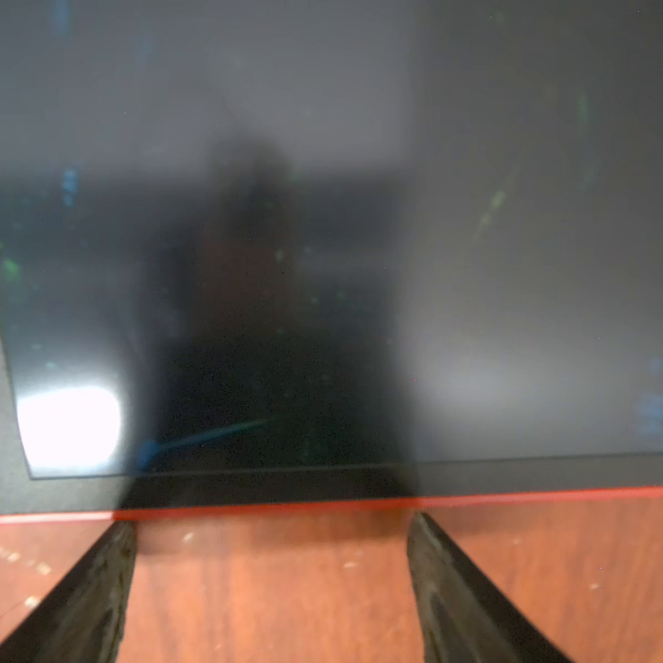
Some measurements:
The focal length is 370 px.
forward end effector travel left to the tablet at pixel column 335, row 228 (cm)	1.2
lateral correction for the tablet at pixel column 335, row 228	right
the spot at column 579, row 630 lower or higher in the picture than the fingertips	lower
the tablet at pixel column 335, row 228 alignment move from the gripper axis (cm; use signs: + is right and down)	[1.1, -7.1]
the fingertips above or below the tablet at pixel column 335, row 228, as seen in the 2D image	below
